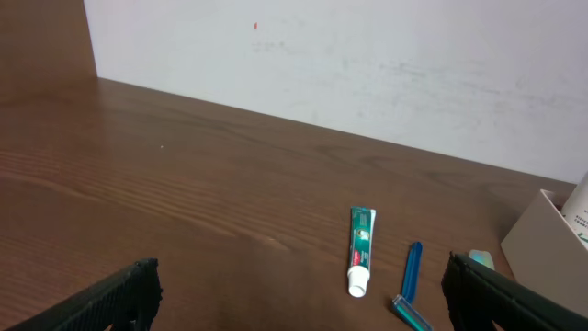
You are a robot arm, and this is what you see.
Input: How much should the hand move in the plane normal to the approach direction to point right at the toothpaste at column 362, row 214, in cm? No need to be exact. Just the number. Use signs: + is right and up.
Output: [+8, -15]
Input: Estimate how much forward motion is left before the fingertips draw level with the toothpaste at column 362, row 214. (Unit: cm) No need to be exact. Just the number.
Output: 24
